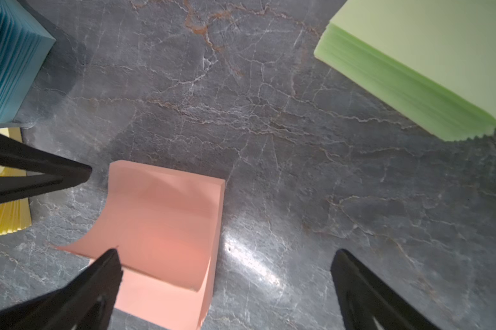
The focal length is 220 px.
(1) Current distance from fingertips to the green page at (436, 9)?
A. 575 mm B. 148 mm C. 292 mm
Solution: B
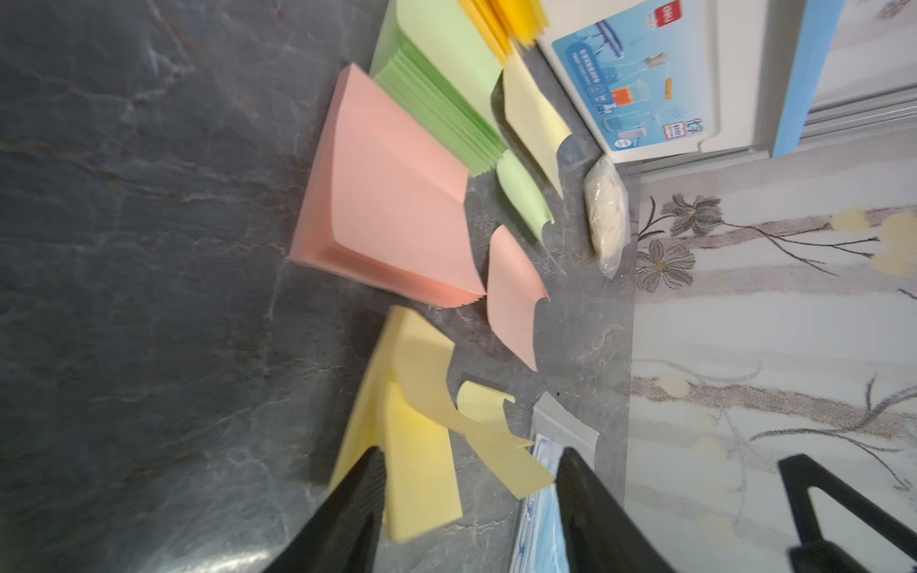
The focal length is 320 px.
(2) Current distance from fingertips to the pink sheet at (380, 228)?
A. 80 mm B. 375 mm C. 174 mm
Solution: A
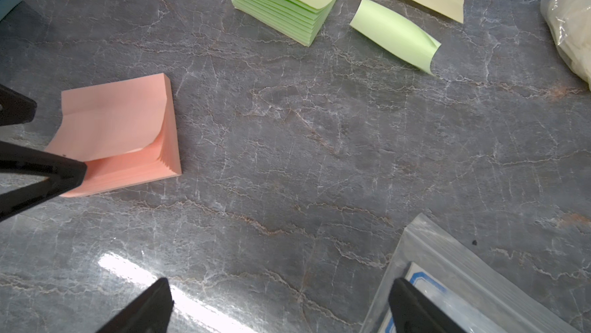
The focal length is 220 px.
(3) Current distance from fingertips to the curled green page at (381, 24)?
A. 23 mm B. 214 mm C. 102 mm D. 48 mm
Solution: B
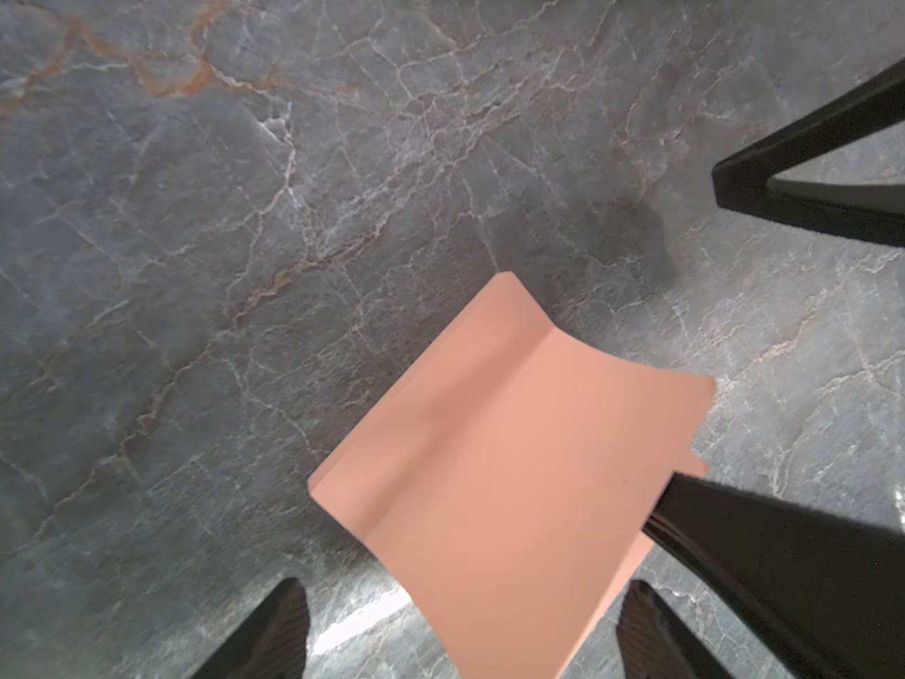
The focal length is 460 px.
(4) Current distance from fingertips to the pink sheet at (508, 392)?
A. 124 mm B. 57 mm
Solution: B
